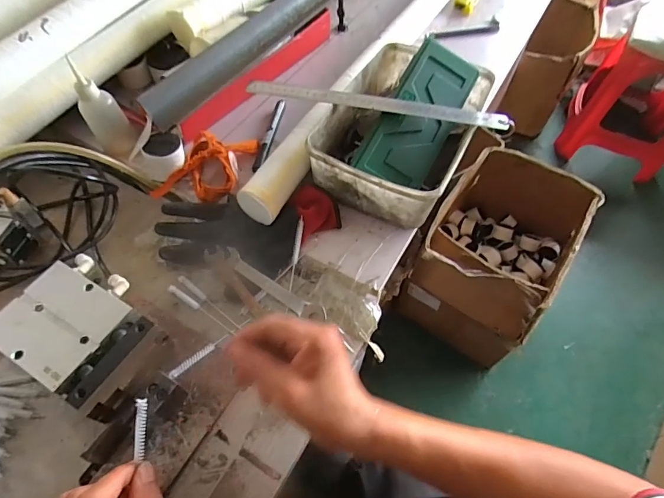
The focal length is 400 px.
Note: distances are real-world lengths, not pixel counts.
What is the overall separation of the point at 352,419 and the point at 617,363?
1.244 m

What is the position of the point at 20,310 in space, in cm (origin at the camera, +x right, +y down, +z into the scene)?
(-31.2, 6.1, 40.5)

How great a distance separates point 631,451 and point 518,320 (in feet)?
1.798

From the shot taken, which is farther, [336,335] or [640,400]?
[640,400]

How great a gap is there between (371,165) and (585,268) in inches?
47.91

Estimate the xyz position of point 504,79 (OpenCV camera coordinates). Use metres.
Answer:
(0.639, -0.630, 1.501)

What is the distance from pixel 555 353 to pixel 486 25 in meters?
0.934

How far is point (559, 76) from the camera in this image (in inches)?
57.88

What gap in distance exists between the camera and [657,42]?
1.256 m

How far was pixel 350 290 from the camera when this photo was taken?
0.462 metres

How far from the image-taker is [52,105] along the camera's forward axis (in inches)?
21.23

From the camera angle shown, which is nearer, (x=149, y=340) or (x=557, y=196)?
(x=149, y=340)

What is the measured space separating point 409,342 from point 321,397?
93.4cm

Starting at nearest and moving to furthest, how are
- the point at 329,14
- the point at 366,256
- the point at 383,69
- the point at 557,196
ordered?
the point at 366,256 < the point at 383,69 < the point at 329,14 < the point at 557,196

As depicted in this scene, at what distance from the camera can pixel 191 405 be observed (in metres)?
0.394

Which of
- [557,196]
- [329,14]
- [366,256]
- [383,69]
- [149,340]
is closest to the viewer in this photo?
[149,340]

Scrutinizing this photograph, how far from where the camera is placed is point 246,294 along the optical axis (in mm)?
459

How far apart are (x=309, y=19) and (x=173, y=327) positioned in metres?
0.546

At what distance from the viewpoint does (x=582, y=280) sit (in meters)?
1.374

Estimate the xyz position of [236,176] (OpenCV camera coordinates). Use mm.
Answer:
(-124, -93, 521)

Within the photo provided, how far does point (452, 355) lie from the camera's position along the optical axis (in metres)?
1.162

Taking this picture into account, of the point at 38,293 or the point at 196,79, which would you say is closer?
the point at 38,293

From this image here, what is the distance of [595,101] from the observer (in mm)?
1523
